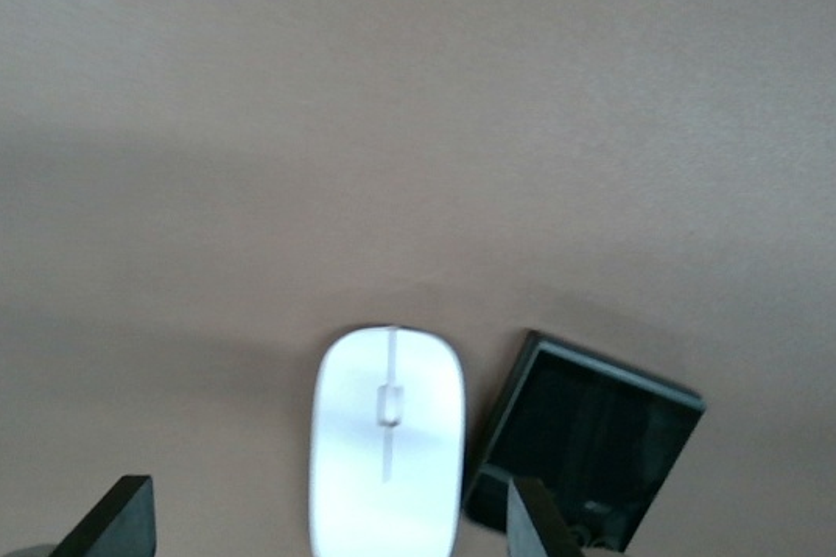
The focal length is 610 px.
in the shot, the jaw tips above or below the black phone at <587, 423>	Below
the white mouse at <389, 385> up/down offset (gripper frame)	Up: 1.9 cm
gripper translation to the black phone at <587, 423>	Right: 9.6 cm; up: 0.0 cm; forward: 7.3 cm
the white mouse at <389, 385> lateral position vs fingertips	Right: 1.8 cm
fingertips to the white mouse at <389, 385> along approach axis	6.1 cm
